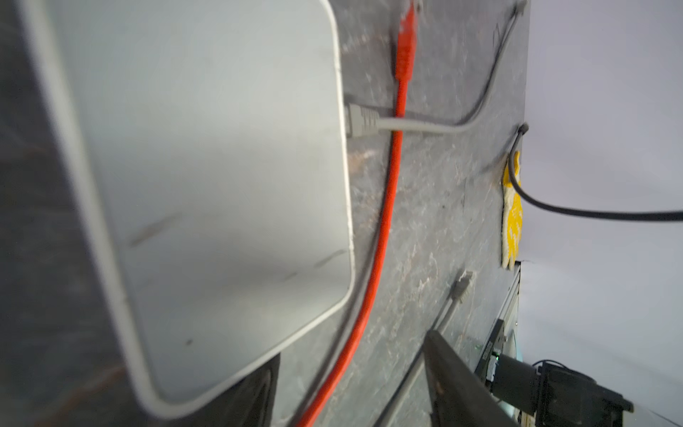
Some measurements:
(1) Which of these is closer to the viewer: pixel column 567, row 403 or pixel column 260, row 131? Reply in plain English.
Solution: The nearer one is pixel column 260, row 131.
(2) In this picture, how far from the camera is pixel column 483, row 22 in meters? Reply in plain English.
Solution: It's about 0.254 m away.
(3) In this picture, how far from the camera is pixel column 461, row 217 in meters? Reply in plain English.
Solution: 0.251 m from the camera.
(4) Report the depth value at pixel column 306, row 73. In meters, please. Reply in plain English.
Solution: Roughly 0.082 m.
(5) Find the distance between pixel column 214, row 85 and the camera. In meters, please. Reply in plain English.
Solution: Somewhere near 0.063 m.
